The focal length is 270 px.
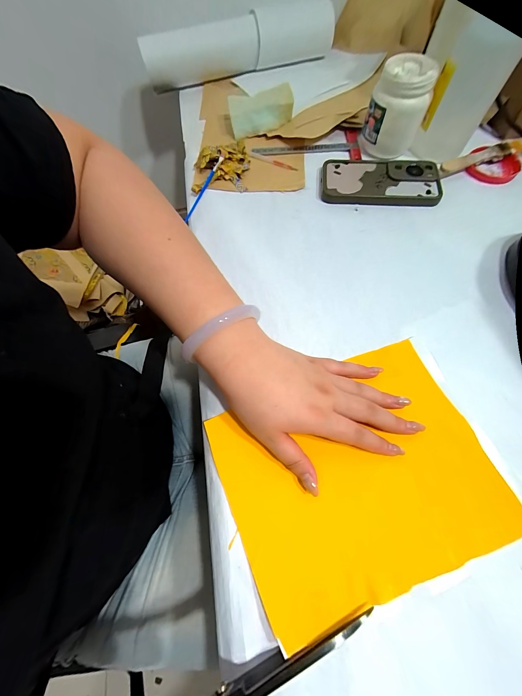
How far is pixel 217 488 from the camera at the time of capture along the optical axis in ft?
0.828

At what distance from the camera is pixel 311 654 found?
0.191 meters

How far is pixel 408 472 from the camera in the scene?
249 mm

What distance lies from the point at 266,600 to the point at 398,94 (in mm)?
577

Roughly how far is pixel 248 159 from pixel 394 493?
0.491 metres

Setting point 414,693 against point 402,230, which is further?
point 402,230

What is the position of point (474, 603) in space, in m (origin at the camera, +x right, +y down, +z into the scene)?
(0.176, 0.212, 0.219)

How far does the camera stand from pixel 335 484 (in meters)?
0.251

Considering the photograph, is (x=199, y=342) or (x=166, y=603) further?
(x=166, y=603)

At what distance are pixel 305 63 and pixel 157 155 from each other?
412 millimetres

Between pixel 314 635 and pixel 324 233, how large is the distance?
40.8 centimetres

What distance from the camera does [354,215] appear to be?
0.369 m

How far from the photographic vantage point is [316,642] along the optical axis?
197 mm

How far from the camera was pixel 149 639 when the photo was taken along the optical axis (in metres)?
0.308

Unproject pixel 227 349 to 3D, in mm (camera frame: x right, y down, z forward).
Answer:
(-28, 1, 223)

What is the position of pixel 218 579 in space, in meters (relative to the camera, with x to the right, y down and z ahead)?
(-0.036, 0.199, 0.228)

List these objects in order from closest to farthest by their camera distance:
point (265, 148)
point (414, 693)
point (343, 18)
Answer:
1. point (414, 693)
2. point (265, 148)
3. point (343, 18)

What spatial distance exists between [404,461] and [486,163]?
44.8 cm

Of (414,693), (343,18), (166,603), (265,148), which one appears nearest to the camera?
(414,693)

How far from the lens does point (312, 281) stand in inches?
13.09

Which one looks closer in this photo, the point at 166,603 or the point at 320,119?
the point at 166,603

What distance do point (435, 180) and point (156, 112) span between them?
57.9 cm

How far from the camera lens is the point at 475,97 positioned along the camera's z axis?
334 mm
